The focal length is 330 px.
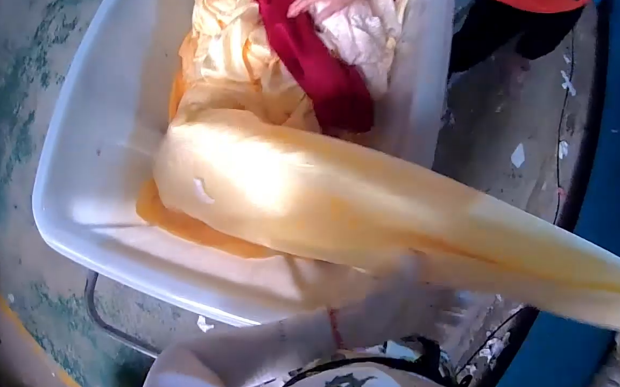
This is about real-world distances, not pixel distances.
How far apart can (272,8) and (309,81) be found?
292mm

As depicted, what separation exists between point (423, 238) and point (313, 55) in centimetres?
52.1

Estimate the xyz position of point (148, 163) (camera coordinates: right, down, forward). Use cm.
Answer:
(-46.2, -8.3, 85.9)

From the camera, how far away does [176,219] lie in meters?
0.88

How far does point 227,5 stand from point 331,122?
47.4cm

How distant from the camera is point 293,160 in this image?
405 millimetres

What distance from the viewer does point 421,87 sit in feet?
1.71

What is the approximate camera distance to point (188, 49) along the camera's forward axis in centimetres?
87.4

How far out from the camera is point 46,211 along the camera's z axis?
54.2cm

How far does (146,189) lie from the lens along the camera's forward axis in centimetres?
86.2

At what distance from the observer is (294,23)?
70.3 cm

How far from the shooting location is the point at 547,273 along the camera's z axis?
213mm

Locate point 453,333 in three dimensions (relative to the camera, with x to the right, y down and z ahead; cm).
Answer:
(63.2, 62.6, 127.1)

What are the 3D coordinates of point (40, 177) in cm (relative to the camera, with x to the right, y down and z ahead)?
(-58.0, -2.8, 53.2)

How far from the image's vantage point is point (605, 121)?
1055mm

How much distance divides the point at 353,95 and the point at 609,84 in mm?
1494
